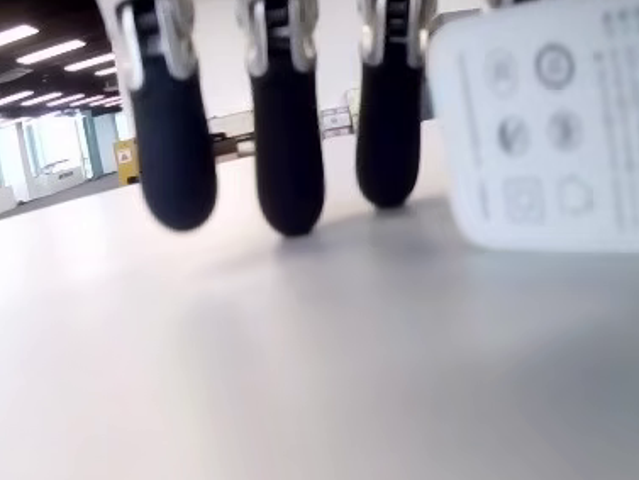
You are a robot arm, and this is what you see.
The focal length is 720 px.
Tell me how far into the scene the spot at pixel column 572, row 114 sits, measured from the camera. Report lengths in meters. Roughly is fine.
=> 0.08 m.
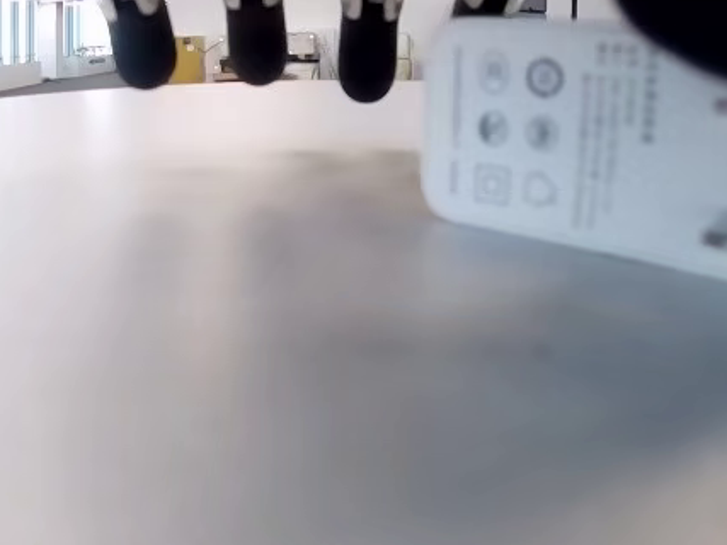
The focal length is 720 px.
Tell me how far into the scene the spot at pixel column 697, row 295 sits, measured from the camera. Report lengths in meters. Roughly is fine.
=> 0.07 m.
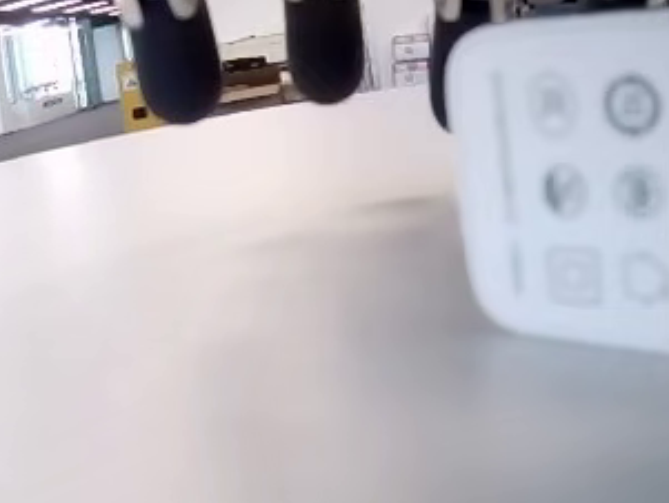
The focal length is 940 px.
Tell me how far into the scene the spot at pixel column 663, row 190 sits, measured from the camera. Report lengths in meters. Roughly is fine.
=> 0.07 m.
